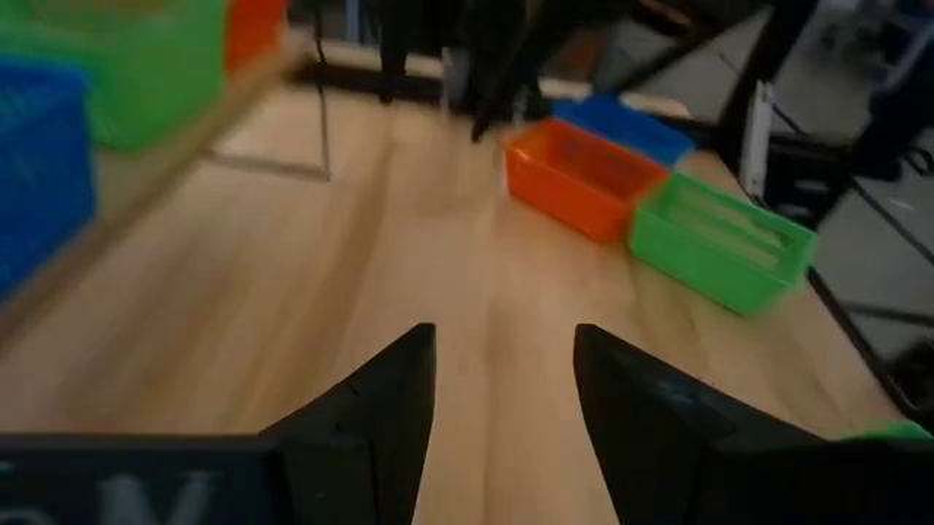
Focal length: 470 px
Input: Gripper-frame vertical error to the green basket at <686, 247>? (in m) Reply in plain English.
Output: The TCP, moving up or down in the gripper's own frame to center on the green basket at <686, 247>, needs to go 0.080 m down.
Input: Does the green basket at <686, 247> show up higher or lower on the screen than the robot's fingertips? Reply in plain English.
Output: The green basket at <686, 247> is higher in the image.
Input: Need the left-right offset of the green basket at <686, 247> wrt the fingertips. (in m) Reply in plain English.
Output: Seen from the wrist camera, the green basket at <686, 247> is offset from the fingertips by 0.195 m to the right.
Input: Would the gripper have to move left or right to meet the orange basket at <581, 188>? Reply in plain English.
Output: Horizontally, the orange basket at <581, 188> is offset from the gripper to the right.
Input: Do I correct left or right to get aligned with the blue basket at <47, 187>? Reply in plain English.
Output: To reach the blue basket at <47, 187>, the hand has to go left.
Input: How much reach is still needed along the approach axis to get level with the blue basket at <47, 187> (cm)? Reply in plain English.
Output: The axial distance from the jaws to the blue basket at <47, 187> is 7.8 cm.
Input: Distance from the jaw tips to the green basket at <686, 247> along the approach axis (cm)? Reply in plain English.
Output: The axial distance from the jaws to the green basket at <686, 247> is 33.2 cm.
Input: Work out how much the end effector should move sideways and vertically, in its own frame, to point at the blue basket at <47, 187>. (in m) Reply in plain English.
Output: The alignment correction needed for the blue basket at <47, 187> in the end effector's frame is 0.169 m to the left and 0.024 m up.
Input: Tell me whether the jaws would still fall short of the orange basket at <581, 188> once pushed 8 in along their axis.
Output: yes
